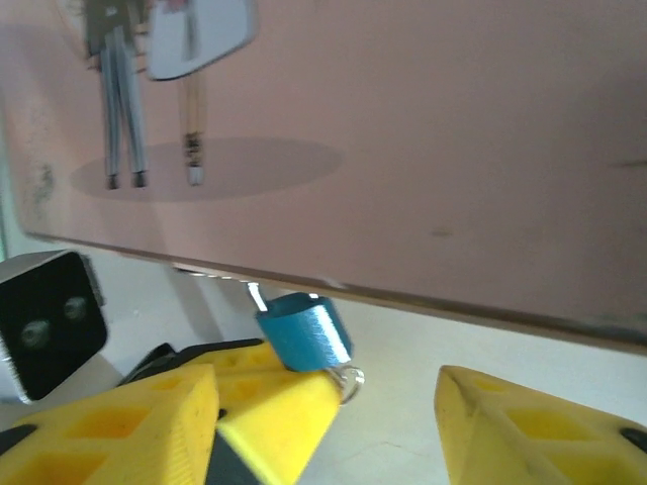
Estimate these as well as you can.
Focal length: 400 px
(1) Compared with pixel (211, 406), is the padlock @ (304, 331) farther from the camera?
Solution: yes
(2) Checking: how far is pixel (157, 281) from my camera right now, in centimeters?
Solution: 26.8 centimeters
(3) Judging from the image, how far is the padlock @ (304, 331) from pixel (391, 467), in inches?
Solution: 3.4 inches
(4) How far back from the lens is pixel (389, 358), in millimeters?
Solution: 159 millimeters
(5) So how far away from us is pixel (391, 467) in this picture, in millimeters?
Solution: 165 millimeters
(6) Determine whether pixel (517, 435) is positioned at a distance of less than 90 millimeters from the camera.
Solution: yes
